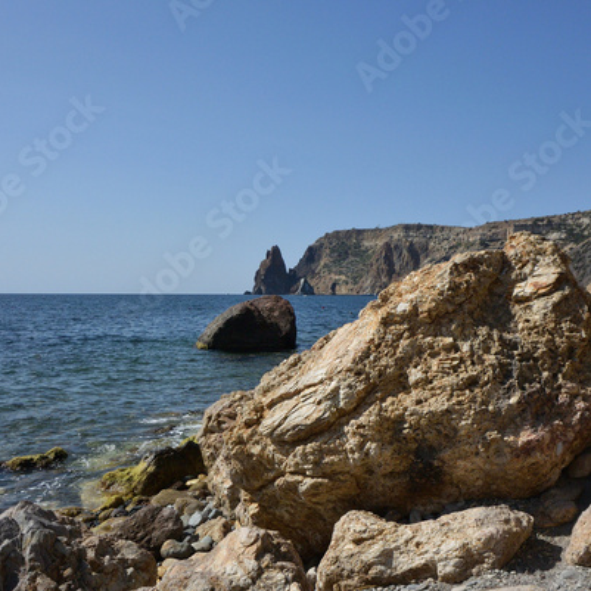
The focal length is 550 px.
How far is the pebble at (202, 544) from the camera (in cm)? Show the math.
Edges: (194, 550), (213, 539)
Actual size ≈ 29.5 cm
Size in pixels = √((213 − 194)² + (550 − 539)²) = 22 px
Depth = focal length × actual size ÷ size in pixels = 550 × 29.5 ÷ 22 = 737.5 cm
